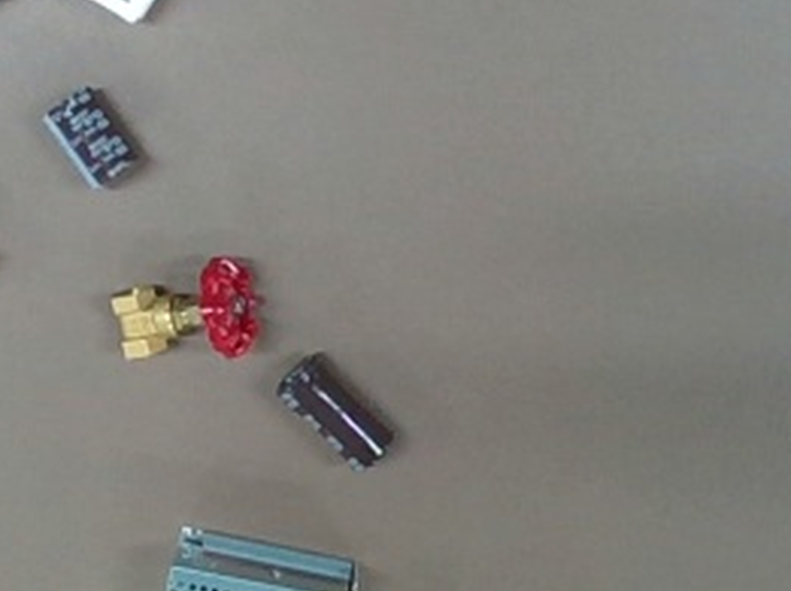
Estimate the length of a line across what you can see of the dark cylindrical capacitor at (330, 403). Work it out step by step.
True size ≈ 6.8 cm
Edge pixels: (292, 365), (384, 457)
Size in the image = √((384 − 292)² + (457 − 365)²) = 130 px
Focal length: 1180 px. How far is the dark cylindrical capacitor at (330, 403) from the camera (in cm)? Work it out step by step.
Depth = focal length × true size / size in the image = 1180 × 6.8 / 130 = 61.7 cm
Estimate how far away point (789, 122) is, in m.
0.602
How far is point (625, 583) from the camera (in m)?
0.638
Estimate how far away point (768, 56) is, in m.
0.598
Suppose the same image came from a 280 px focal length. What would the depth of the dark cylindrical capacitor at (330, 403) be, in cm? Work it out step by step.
Depth = focal length × true size / size in the image = 280 × 6.8 / 130 = 14.6 cm
